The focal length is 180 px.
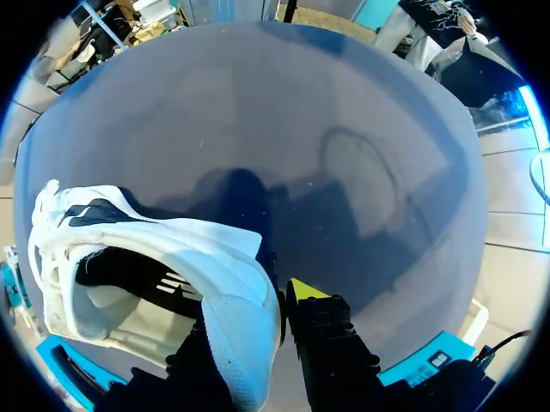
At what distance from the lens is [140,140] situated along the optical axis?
155 mm

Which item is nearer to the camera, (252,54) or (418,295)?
(252,54)

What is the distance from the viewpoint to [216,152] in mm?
167

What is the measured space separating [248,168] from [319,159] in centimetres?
7.3

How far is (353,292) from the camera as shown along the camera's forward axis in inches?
7.35

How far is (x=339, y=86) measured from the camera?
0.600ft

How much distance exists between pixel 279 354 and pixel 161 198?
23.0 centimetres

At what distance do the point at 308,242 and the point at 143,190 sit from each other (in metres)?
0.182

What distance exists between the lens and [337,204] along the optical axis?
183 millimetres

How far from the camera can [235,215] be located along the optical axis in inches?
6.70

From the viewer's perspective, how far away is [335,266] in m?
0.183

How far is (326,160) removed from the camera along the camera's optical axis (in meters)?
0.181

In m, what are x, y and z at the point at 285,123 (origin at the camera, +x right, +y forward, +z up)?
(0.013, 0.175, 0.092)

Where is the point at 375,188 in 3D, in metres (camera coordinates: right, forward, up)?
(0.120, 0.189, 0.026)

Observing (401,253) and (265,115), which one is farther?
(401,253)

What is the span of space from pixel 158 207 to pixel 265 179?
115mm

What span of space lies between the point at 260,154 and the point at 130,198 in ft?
0.502

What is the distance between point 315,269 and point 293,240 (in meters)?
0.041

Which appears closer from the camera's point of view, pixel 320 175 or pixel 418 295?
pixel 320 175

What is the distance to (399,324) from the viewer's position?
201mm

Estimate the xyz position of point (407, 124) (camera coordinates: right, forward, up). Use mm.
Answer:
(204, 198, 130)
